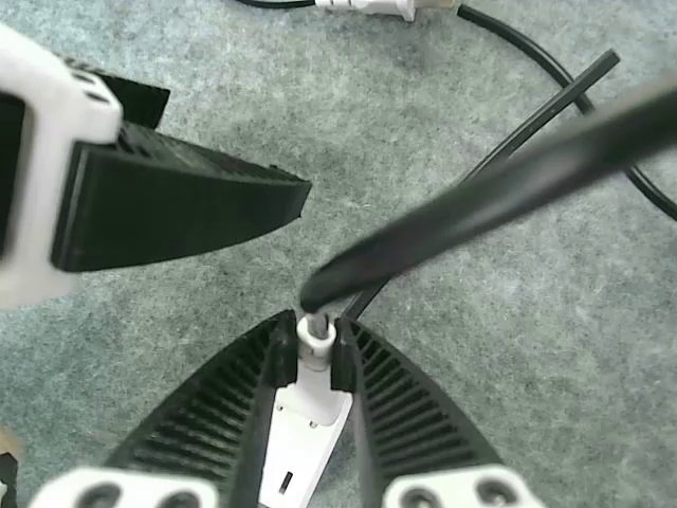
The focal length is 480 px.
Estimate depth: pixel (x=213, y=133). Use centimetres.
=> Pixel (x=213, y=133) sits 18.8 centimetres from the camera.
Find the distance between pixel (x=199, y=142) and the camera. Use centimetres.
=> Pixel (x=199, y=142) is at a depth of 18.6 centimetres.
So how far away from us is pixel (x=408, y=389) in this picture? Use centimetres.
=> Looking through the camera, pixel (x=408, y=389) is about 10.0 centimetres away.
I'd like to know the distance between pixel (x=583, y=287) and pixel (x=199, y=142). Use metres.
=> Measured point to point, pixel (x=583, y=287) and pixel (x=199, y=142) are 0.151 metres apart.
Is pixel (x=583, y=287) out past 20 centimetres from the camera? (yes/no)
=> No
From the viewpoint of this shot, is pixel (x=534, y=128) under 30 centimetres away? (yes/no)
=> Yes
